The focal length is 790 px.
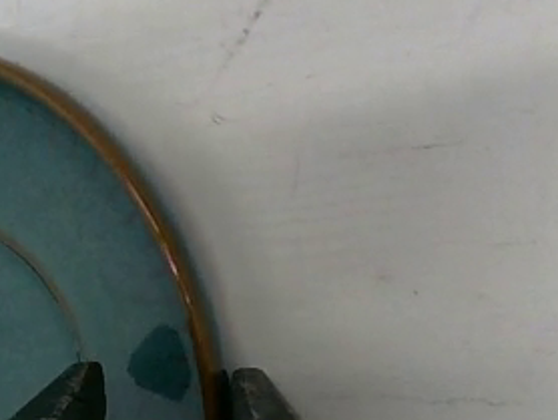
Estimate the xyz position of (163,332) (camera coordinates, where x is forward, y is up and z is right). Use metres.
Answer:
(0.150, -0.024, -0.022)

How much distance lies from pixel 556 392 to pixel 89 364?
0.264ft

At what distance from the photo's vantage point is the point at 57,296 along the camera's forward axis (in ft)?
0.524

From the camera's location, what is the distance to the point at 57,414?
10.9cm

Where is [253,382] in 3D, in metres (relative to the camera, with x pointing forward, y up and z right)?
(0.130, -0.029, -0.004)

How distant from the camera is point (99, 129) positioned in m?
0.150

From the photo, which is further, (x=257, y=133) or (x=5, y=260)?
(x=5, y=260)

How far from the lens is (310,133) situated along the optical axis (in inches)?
5.46

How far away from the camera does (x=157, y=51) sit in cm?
14.8

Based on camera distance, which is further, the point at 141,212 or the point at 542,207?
the point at 141,212

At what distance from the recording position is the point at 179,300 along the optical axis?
14.6 centimetres

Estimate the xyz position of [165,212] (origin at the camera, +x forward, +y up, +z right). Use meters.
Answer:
(0.151, -0.001, -0.022)

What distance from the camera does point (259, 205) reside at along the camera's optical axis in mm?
144

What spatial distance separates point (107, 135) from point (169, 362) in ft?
0.148

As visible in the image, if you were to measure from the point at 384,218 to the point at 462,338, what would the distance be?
0.024 meters

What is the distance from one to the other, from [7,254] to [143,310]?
0.035 meters

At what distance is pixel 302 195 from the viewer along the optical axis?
140 mm

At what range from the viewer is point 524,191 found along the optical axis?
0.126 m

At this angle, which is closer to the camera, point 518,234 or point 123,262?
point 518,234

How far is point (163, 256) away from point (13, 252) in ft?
0.127

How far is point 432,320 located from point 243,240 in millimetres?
36
